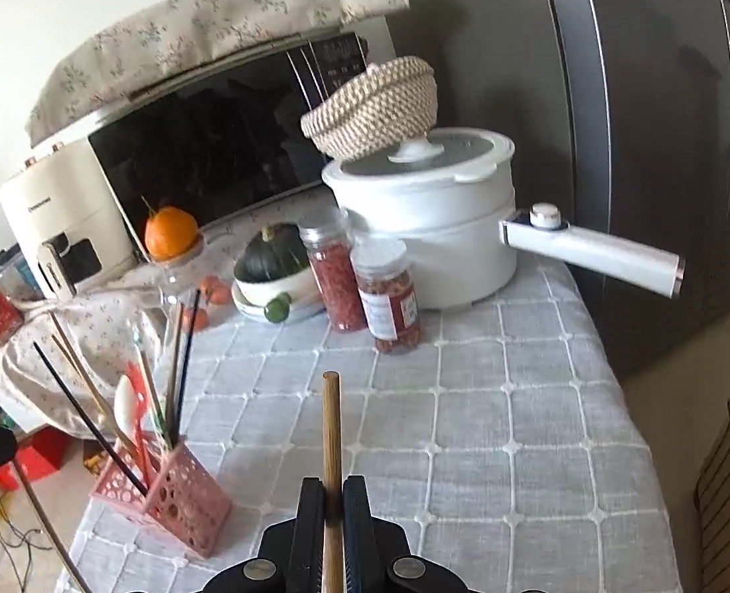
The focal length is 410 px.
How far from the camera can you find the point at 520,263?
1.772ft

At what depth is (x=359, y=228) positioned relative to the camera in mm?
458

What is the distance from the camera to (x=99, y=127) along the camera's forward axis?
49.6 cm

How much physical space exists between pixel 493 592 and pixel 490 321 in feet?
0.989

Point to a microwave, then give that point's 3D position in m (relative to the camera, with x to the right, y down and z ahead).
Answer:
[214,144], at (-0.227, -0.248, 0.582)

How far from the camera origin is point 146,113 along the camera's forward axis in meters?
0.515

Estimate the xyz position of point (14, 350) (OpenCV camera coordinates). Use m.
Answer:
(-0.705, 0.066, 0.602)

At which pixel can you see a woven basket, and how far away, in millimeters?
(379,101), 407 millimeters

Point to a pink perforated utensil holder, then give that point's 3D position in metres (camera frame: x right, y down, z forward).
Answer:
[184,499], at (-0.147, 0.160, 0.278)

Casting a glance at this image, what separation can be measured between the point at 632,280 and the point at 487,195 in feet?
0.572

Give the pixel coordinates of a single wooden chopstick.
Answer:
(331, 436)

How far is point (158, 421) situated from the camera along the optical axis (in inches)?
10.63

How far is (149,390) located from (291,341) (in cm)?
26.0

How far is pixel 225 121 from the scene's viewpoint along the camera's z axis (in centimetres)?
57.1

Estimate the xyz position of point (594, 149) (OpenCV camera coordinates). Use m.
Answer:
(0.293, -0.205, 0.448)

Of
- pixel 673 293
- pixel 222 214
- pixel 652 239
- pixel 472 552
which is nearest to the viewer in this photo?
pixel 472 552

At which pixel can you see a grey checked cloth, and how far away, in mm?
[499, 423], 347 mm

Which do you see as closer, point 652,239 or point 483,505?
point 483,505

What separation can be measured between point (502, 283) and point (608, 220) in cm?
18.3

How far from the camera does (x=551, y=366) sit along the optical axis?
15.16 inches

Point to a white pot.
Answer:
(433,230)

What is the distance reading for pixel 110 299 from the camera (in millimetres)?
637

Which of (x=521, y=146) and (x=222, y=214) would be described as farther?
(x=222, y=214)
